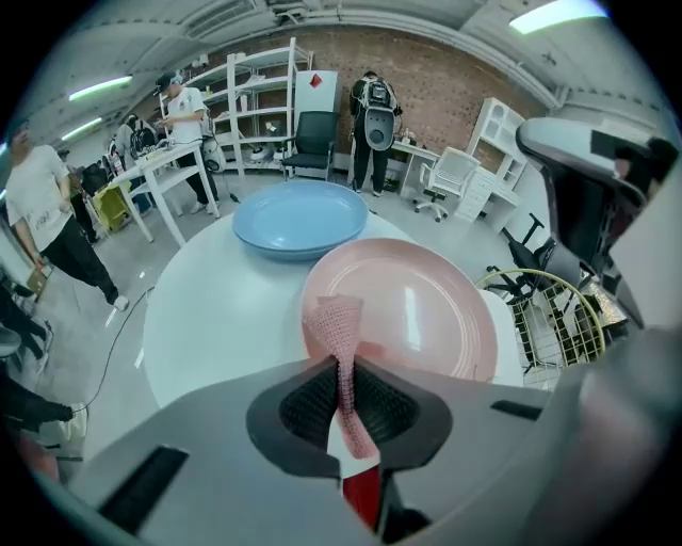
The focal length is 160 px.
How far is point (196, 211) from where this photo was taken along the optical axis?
1395 millimetres

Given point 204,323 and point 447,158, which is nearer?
point 204,323

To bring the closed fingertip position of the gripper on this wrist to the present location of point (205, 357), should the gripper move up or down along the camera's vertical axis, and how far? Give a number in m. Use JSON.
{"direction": "down", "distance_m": 0.041}

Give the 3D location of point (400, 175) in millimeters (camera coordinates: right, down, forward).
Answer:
(900, -1554, 2180)

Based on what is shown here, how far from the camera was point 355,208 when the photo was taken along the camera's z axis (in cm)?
30.7

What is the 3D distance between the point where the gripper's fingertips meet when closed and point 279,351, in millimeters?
93

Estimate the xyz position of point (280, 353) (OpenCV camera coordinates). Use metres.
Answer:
(-0.065, 0.083, 0.156)

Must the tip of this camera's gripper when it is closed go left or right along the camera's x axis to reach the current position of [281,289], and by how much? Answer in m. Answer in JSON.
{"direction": "left", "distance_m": 0.087}

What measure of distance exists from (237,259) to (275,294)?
10.0 centimetres

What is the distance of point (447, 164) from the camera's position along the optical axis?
4.387ft

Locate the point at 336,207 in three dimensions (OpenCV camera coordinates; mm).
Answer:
(-12, -142, 320)

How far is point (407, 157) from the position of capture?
6.511 ft

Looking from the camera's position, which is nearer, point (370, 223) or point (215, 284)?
point (215, 284)

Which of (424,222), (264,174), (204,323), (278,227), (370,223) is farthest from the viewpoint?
(264,174)

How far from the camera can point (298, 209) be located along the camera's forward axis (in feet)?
1.017

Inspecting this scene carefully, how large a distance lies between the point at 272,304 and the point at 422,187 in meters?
2.607

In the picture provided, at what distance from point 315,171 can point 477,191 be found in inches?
91.52

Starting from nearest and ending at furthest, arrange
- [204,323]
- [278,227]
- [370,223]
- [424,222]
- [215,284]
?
[204,323], [215,284], [278,227], [370,223], [424,222]

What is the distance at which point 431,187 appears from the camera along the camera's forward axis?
60.03 inches

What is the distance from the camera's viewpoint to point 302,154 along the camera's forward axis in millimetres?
1567

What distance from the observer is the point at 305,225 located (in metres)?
0.291

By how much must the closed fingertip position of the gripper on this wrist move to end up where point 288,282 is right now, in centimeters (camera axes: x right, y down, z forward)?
(-8.1, -4.5, 10.3)

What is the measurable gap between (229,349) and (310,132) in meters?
2.117

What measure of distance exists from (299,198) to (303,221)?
0.226 ft

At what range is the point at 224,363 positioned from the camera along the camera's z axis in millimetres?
141

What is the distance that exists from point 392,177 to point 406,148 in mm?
624

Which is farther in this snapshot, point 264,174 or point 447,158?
point 264,174
